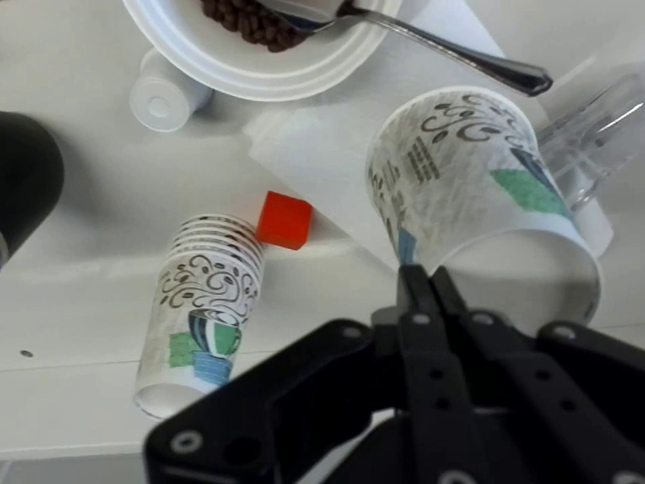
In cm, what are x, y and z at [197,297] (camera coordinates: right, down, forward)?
(-9.6, 4.3, 38.1)

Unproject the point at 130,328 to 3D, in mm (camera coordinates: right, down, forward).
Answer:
(-217, 98, 562)

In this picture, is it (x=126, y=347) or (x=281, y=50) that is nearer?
(x=281, y=50)

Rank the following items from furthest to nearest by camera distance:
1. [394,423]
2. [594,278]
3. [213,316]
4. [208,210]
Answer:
[208,210]
[213,316]
[594,278]
[394,423]

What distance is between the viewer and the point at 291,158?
375 mm

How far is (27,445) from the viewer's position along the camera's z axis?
2.527 feet

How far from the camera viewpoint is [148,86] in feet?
1.026

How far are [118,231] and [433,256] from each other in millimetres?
371

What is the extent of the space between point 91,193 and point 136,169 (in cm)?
5.3

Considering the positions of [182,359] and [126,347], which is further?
[126,347]

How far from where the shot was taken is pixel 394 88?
0.345 metres

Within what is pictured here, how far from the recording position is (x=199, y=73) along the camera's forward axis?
298 mm

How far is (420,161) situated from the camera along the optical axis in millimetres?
199

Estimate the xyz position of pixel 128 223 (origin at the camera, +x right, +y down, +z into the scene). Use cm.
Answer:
(-17.7, -1.7, 45.5)

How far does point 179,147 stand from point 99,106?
6.3cm

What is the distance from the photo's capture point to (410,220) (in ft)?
0.617

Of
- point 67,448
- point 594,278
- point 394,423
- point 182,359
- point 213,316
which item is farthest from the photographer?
point 67,448

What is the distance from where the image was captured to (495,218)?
16.4cm

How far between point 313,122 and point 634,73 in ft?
0.758

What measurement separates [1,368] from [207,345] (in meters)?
0.417

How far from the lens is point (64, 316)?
0.547 meters

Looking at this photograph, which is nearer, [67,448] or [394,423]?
[394,423]

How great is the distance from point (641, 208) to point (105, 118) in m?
0.458
